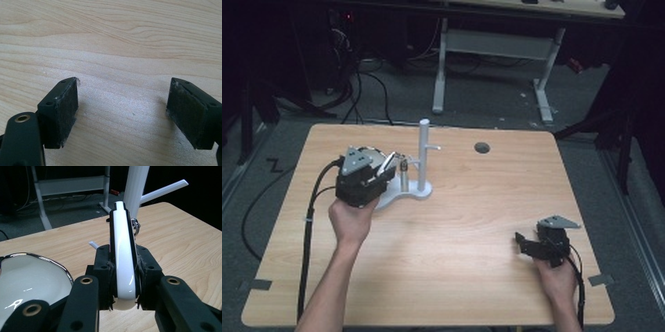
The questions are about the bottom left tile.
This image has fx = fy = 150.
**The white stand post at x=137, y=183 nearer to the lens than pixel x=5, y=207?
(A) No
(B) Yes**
B

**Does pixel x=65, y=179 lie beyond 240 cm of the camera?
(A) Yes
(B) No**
B

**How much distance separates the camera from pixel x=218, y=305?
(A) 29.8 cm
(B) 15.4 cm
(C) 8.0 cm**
A

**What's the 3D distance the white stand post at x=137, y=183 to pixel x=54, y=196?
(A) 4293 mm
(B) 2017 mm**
B

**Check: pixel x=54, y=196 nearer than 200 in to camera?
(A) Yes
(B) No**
A

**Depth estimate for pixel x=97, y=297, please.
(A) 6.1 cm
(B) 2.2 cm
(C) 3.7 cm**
A

